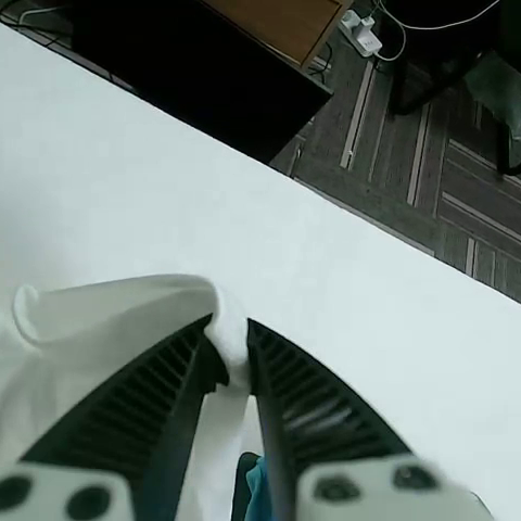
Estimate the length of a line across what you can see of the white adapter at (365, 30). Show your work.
True size ≈ 10.9 cm
Opposite edges: (349, 42), (374, 24)
Size in the image = √((374 − 349)² + (42 − 24)²) = 31 px
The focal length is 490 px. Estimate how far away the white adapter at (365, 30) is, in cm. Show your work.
Depth = focal length × true size / size in the image = 490 × 10.9 / 31 = 172.3 cm
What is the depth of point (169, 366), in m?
0.112
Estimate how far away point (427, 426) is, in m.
0.358
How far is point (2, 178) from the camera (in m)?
0.309
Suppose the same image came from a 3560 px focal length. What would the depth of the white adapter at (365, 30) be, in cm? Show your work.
Depth = focal length × true size / size in the image = 3560 × 10.9 / 31 = 1251.7 cm
